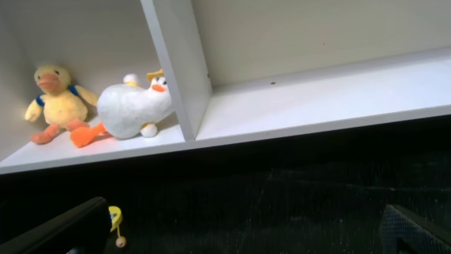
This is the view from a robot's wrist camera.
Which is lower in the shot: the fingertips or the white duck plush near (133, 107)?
the fingertips
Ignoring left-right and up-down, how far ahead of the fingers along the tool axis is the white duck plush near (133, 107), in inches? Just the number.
9.4
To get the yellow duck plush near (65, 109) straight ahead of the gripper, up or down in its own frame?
down
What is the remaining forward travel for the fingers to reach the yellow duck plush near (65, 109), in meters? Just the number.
0.317
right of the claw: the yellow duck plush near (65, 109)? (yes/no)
no
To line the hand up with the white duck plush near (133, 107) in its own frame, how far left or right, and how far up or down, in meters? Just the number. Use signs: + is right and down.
(-0.135, 0.062)
